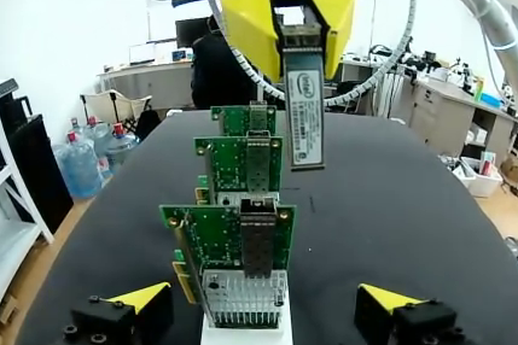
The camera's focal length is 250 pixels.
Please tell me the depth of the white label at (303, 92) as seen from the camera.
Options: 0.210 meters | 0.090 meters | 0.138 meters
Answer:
0.090 meters
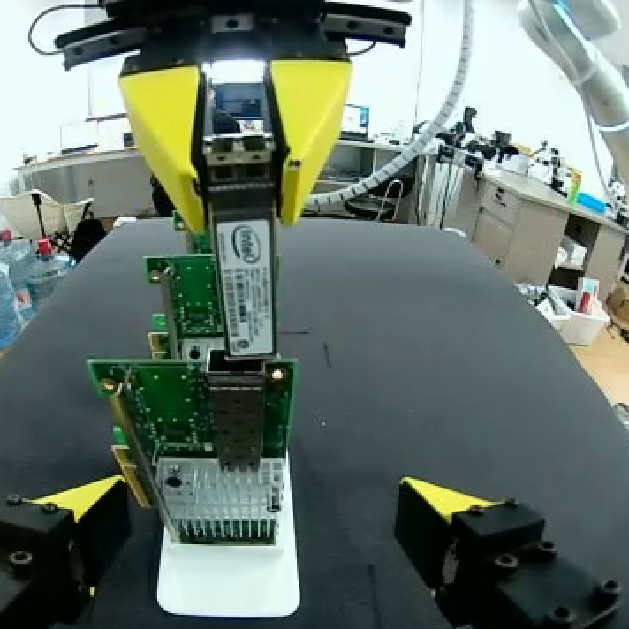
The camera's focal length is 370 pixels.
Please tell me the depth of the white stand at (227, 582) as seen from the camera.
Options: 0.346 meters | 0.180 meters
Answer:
0.180 meters
